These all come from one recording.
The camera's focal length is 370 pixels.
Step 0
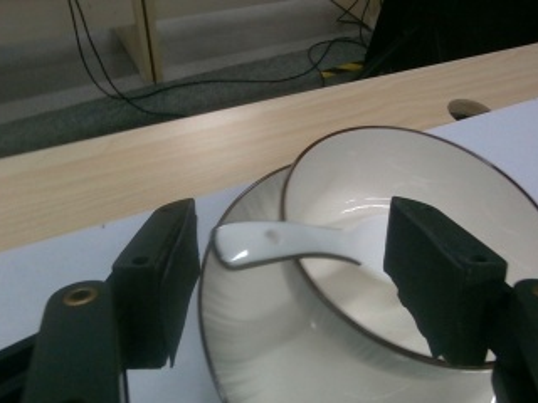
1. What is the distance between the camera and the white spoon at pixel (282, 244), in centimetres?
12.5
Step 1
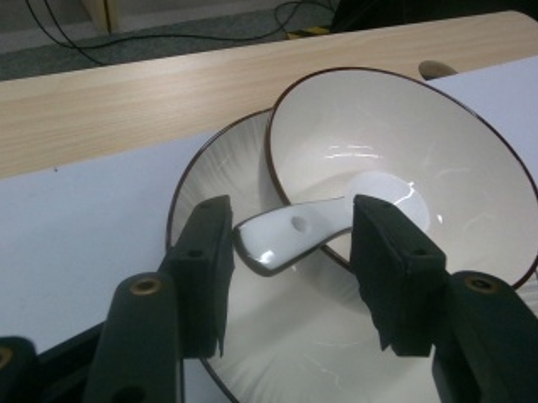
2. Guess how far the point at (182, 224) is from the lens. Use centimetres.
15.7
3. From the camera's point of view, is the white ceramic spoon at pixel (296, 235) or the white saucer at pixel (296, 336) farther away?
white saucer
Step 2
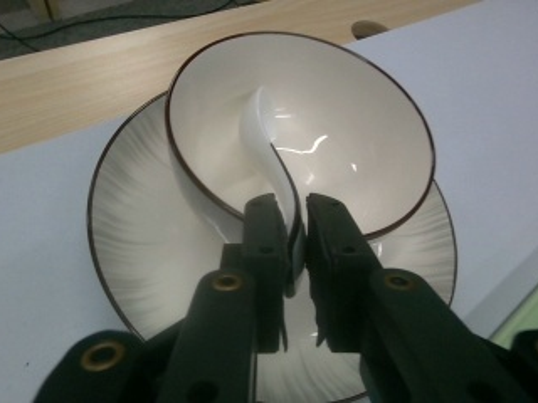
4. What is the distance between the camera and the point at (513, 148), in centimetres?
28.9
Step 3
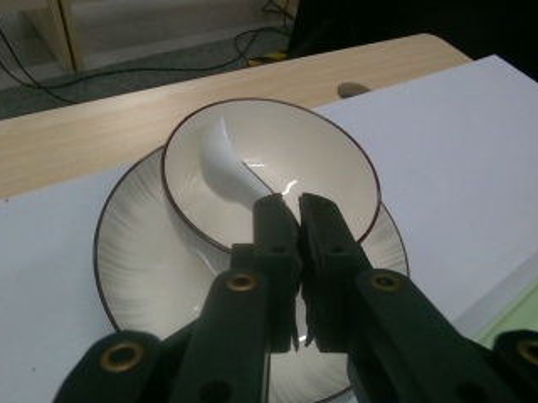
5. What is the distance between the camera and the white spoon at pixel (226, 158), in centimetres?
19.2
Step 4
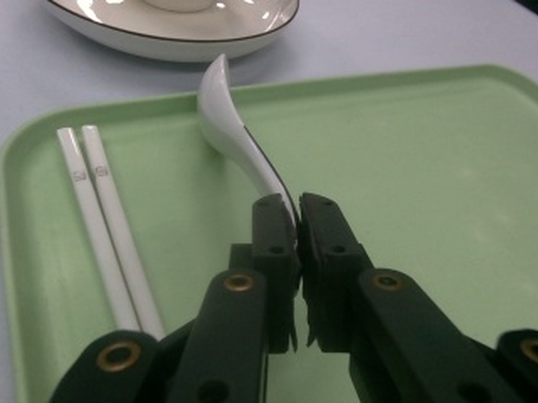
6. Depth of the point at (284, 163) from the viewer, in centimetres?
18.7
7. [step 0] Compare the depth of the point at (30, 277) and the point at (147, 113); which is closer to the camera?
point at (30, 277)
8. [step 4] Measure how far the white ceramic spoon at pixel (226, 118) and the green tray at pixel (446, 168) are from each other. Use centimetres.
14.5
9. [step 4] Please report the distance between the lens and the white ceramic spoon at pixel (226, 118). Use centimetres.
14.4
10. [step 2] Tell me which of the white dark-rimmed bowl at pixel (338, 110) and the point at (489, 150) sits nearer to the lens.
white dark-rimmed bowl at pixel (338, 110)
